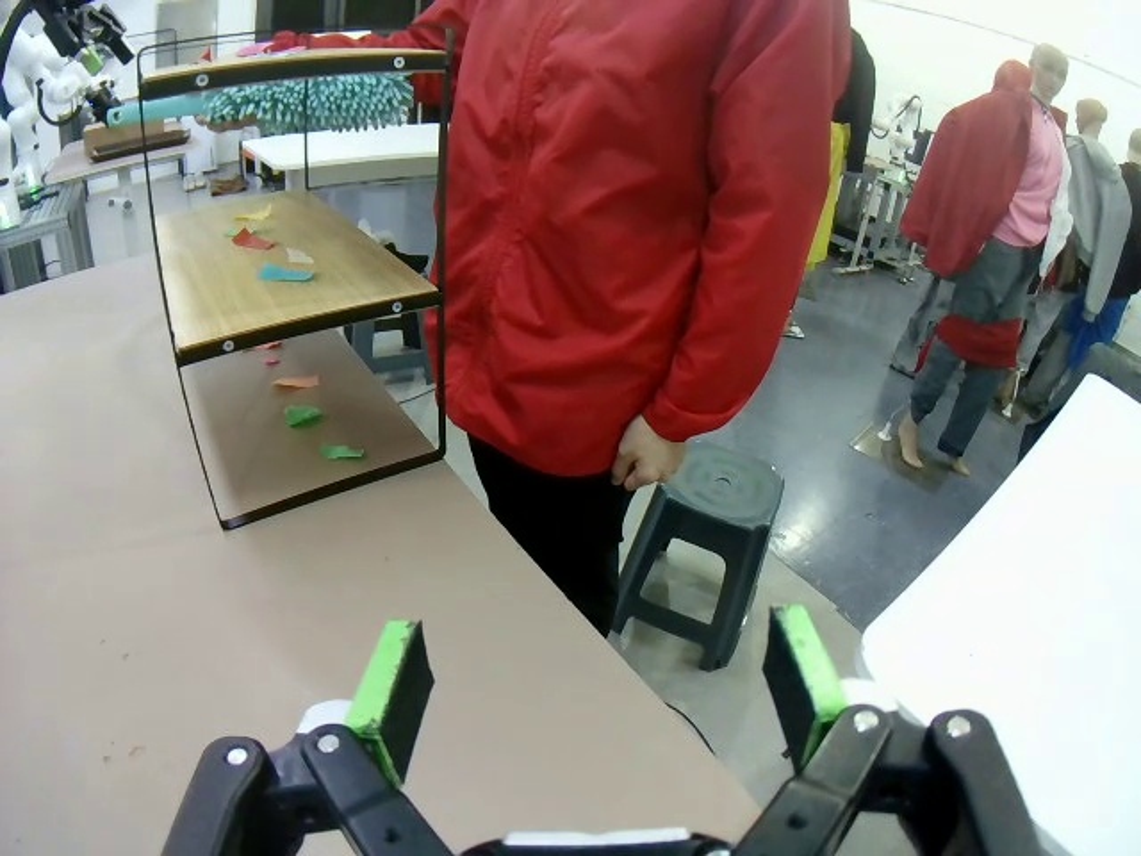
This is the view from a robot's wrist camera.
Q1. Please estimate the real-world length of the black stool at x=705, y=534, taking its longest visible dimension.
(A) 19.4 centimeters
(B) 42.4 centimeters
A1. B

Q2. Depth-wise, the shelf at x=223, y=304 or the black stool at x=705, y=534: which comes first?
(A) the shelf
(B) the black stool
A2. A

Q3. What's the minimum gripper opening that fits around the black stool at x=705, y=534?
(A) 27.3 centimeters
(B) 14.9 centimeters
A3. A

